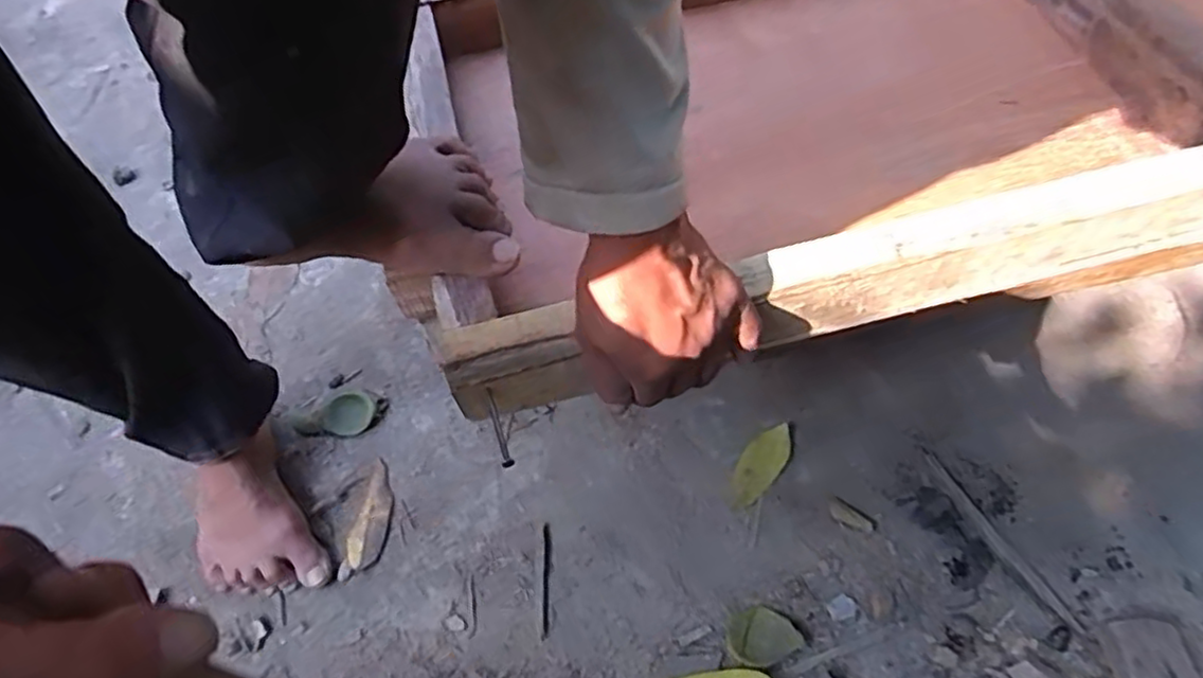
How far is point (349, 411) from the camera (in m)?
0.817
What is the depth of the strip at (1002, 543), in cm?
74.4
